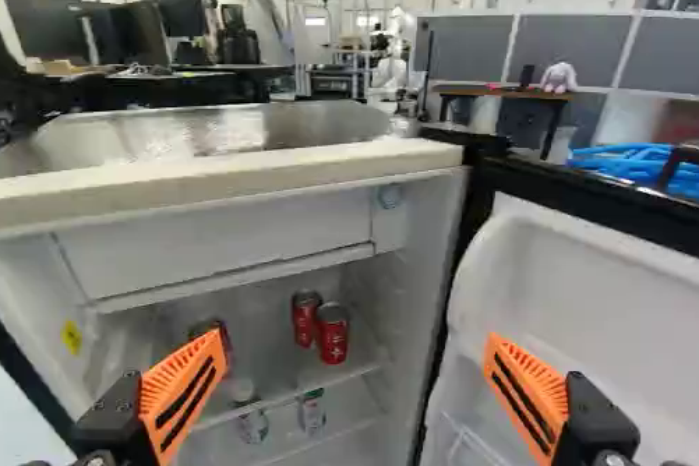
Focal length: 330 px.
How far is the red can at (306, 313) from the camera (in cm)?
62.5
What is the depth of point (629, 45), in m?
2.565
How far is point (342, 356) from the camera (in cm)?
59.9
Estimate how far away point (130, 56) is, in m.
2.047
